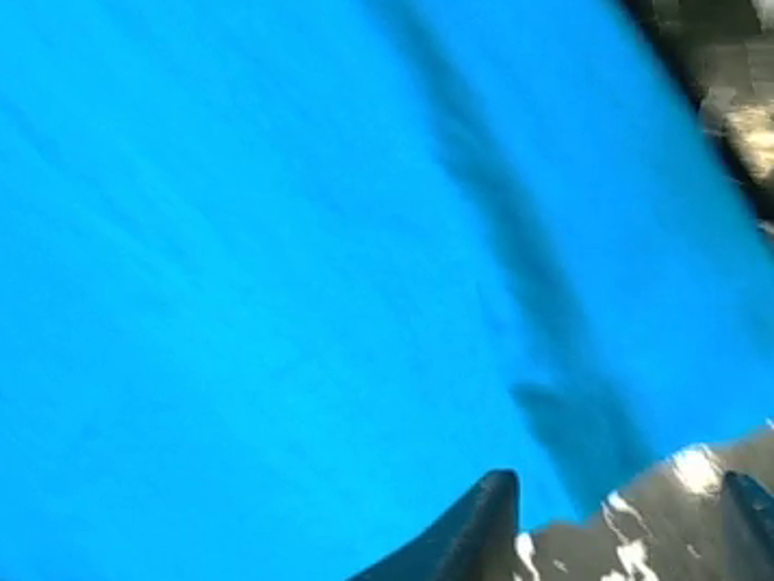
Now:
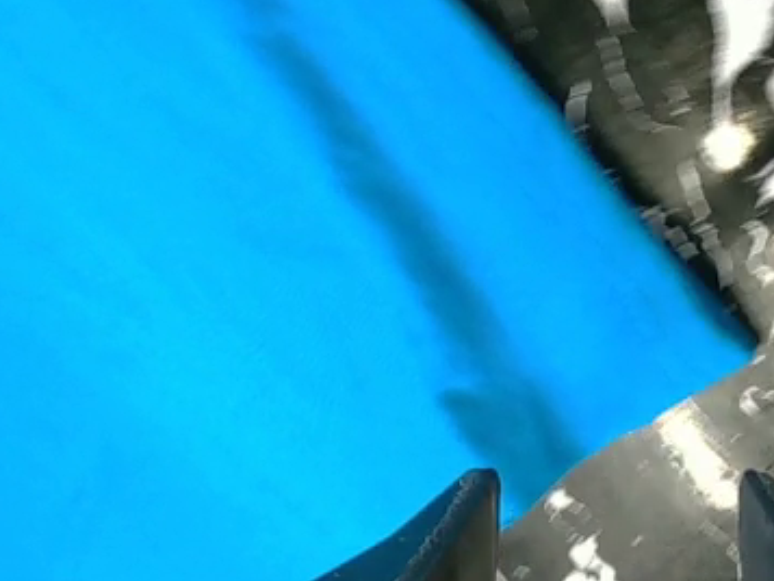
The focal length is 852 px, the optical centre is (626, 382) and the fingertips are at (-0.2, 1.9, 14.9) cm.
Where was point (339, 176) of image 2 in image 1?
[434, 147]
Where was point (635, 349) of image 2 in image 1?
[728, 364]
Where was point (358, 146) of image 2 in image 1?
[461, 118]
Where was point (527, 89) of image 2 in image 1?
[663, 85]
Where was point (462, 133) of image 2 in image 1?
[583, 120]
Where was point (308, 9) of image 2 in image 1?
out of view
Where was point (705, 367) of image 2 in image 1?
out of view
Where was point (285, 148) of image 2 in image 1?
[378, 110]
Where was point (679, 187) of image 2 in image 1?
out of view
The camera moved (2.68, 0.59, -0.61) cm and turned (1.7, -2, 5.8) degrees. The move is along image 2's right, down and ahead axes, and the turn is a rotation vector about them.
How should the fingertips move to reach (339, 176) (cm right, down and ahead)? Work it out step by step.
In image 1: (434, 147)
Lens distortion: small
Corrected for the turn = (434, 147) rotated by (-1.7, 2, -5.8) degrees = (445, 194)
Parallax in x = 445 − 339 = 106 px
Pixels from centre = 445 − 626 = -181 px
Depth = (focal length × move right − pixels from centre × move ahead) ÷ parallax = (852 × 2.68 − (-181) × (-0.61)) ÷ 106 = (2283.36 − 110.41) ÷ 106 = 2172.95 ÷ 106 = 20.5 cm
Right of the camera = (x − centre x) × depth ÷ focal length = (339 − 626) × 20.5 ÷ 852 = -6.9 cm
Down from the camera = (y − centre y) × depth ÷ focal length = (176 − 382) × 20.5 ÷ 852 = -5.0 cm
Offset = (right, down, depth) − fingertips = (-6.9, -5.0, 20.5) − (-0.2, 1.9, 14.9) = (-6.7, -6.9, 5.6) cm
Is that point where the fingertips would close? no
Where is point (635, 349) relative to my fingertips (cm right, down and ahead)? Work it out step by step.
In image 1: (728, 364)
Lens distortion: small
Corrected for the turn = (728, 364) rotated by (-1.7, 2, -5.8) degrees = (757, 377)
Parallax in x = 757 − 635 = 122 px
Pixels from centre = 757 − 626 = 131 px
Depth = (focal length × move right − pixels from centre × move ahead) ÷ parallax = (852 × 2.68 − 131 × (-0.61)) ÷ 122 = (2283.36 − (-79.91)) ÷ 122 = 2363.27 ÷ 122 = 19.4 cm
Right of the camera = (x − centre x) × depth ÷ focal length = (635 − 626) × 19.4 ÷ 852 = 0.2 cm
Down from the camera = (y − centre y) × depth ÷ focal length = (349 − 382) × 19.4 ÷ 852 = -0.8 cm
Offset = (right, down, depth) − fingertips = (0.2, -0.8, 19.4) − (-0.2, 1.9, 14.9) = (0.4, -2.7, 4.5) cm
Is that point where the fingertips would close? no
